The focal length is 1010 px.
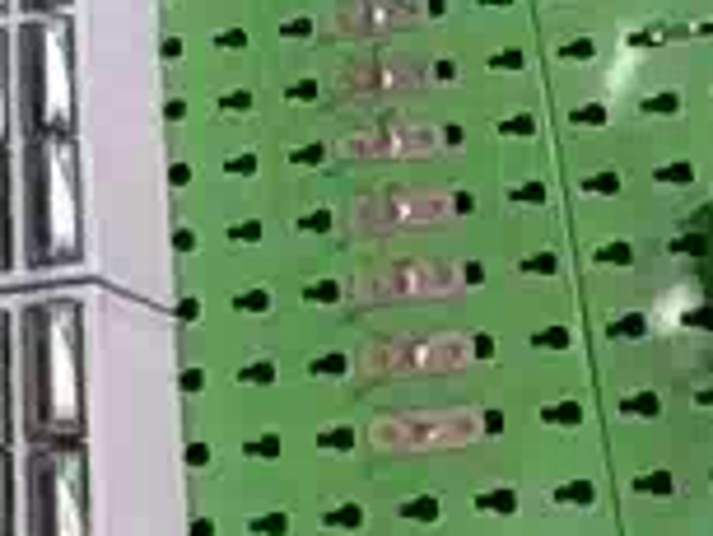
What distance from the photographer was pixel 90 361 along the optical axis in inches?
21.70

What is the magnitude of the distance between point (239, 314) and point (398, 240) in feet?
0.399

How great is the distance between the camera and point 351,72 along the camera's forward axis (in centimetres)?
72.8

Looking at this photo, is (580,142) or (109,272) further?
(580,142)

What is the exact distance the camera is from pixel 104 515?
542 millimetres

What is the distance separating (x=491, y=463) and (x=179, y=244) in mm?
267

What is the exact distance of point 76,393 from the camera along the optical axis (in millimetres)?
543

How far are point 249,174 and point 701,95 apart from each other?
32.6 cm

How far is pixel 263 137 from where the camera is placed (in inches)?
28.66

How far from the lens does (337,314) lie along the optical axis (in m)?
0.698

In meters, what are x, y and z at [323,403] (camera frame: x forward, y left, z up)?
(0.688, 0.022, -0.090)

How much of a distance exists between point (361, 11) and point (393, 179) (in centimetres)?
13.2

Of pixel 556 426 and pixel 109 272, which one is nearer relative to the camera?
pixel 109 272

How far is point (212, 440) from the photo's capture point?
2.273ft

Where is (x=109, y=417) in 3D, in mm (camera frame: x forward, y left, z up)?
(562, 137, -82)

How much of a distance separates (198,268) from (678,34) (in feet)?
1.243

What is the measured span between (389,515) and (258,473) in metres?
0.091

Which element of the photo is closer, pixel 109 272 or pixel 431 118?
pixel 109 272

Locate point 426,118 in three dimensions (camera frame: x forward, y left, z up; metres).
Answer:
(0.715, -0.050, 0.107)

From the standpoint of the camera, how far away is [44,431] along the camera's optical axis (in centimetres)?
54.2

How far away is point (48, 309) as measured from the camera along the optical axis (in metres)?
0.557
